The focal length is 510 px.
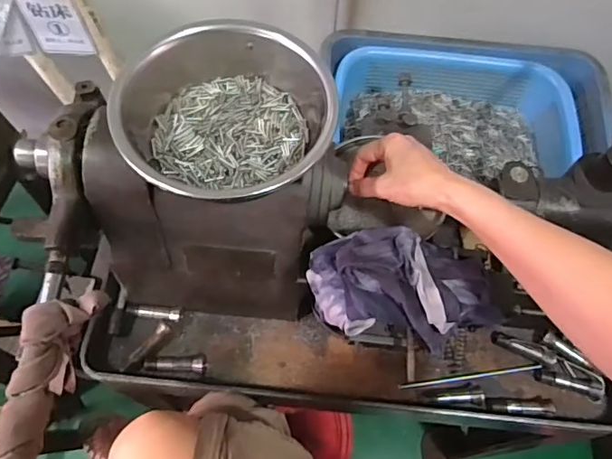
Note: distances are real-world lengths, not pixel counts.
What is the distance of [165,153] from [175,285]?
226 millimetres

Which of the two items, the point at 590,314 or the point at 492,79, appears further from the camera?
the point at 492,79

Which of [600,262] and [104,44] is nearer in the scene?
[600,262]

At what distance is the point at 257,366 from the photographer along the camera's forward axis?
2.160 ft

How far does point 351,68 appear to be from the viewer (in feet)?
2.449

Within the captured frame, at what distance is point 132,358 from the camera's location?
2.120ft

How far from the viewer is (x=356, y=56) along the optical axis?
28.33 inches

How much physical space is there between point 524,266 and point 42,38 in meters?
0.577

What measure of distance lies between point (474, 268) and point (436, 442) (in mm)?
893

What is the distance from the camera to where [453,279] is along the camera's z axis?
1.521 ft

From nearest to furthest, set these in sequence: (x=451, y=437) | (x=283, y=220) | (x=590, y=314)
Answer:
(x=590, y=314) → (x=283, y=220) → (x=451, y=437)

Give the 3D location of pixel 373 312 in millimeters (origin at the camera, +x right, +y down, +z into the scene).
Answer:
(62, 76, 463)

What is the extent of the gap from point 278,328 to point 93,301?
11.39 inches

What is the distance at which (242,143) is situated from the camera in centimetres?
46.0

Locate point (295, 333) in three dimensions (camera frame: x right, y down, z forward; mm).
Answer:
(-14, 141, 687)

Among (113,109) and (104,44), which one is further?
(104,44)

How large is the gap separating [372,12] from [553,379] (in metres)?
0.624

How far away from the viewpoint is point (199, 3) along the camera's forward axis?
85.2cm

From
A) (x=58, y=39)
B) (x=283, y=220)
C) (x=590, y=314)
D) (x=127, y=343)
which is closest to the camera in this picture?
(x=590, y=314)

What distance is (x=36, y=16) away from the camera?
22.42 inches

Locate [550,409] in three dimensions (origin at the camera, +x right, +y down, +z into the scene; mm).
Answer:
(301, 222, 616)

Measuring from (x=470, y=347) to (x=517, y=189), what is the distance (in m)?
0.279

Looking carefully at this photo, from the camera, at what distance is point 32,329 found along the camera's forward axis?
0.440 metres
